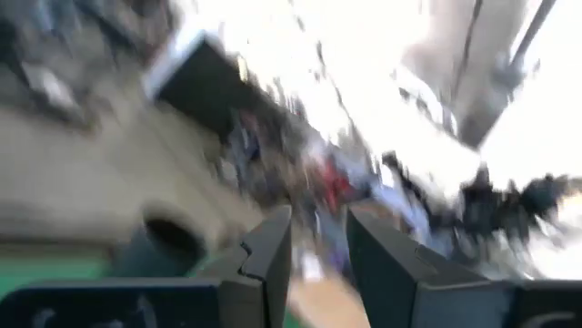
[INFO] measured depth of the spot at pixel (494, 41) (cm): 233
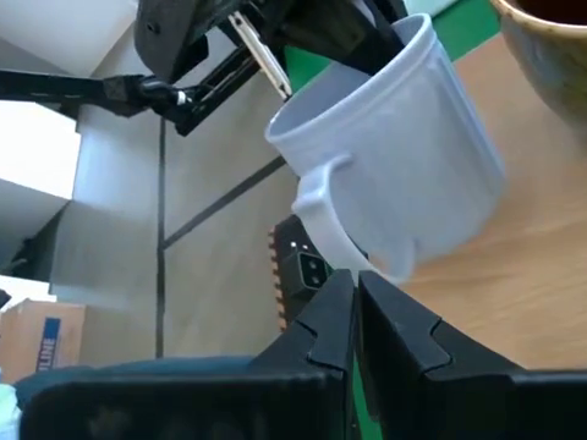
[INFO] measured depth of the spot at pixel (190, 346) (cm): 207
